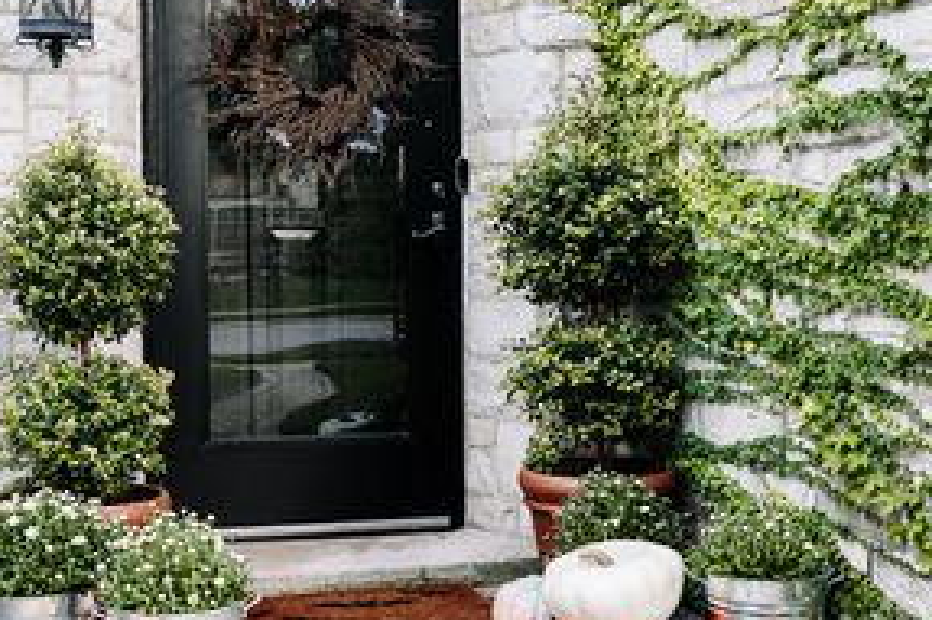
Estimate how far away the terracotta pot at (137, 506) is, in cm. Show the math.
Opposite edges: (109, 521), (165, 488)
True size ≈ 18.7 cm
Apparent size = √((165 − 109)² + (521 − 488)²) = 65 px
Focal length ≈ 1480 px
Depth = focal length × true size / apparent size = 1480 × 18.7 / 65 = 425.8 cm
